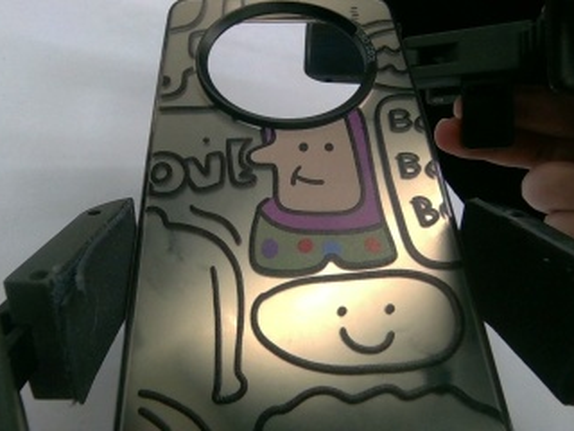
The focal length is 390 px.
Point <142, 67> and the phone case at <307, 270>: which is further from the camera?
point <142, 67>
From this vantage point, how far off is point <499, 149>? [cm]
19.4
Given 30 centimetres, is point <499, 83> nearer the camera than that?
Yes
